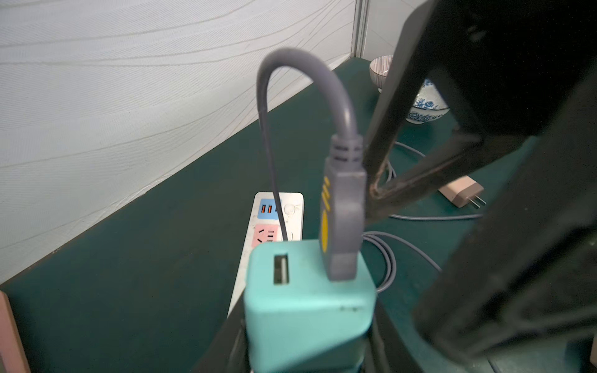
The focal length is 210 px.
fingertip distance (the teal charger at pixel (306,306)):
0.042 m
